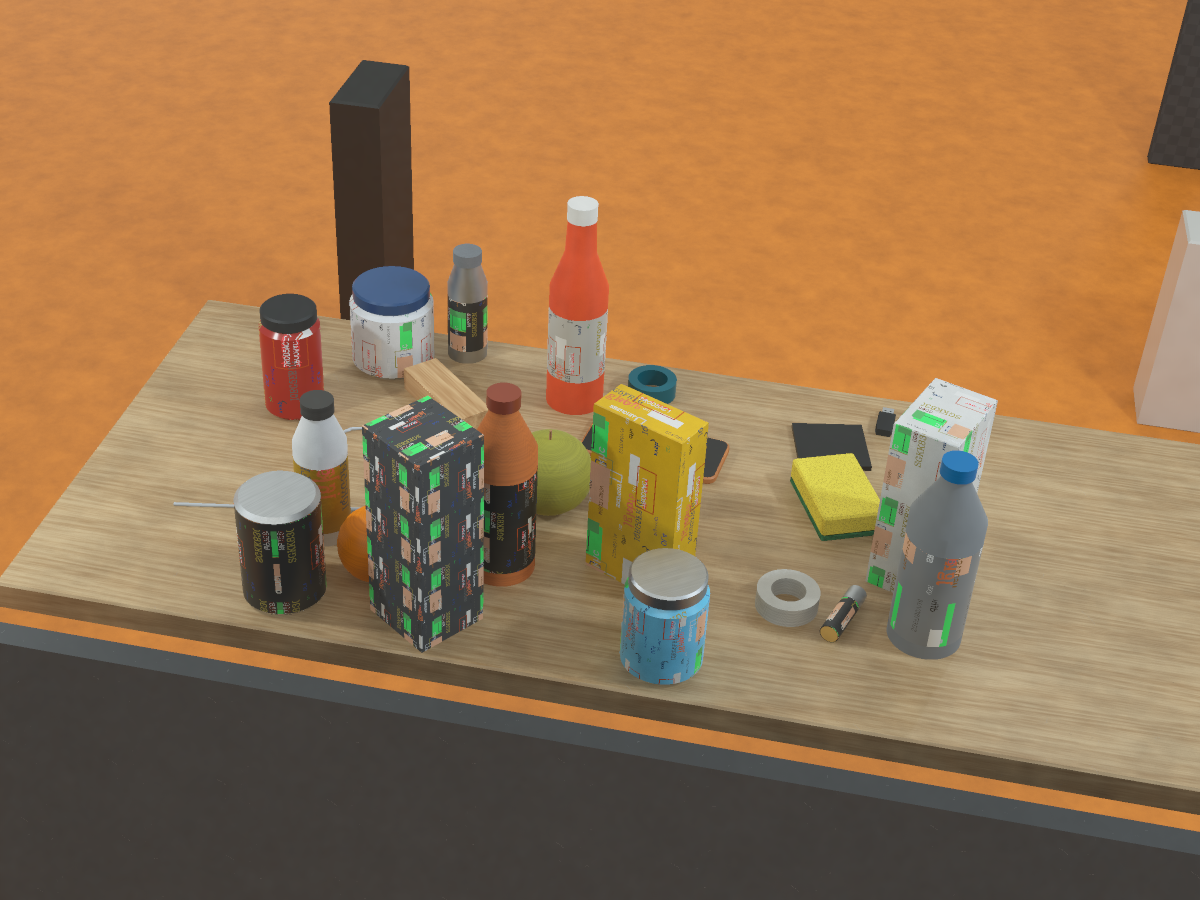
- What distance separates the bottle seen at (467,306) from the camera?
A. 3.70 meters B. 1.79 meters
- B
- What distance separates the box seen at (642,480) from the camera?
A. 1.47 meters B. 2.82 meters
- A
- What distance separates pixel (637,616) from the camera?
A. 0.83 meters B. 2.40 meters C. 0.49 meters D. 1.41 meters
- D
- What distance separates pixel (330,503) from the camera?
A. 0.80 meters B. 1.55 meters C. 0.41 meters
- B
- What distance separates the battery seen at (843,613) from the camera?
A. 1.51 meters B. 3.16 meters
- A
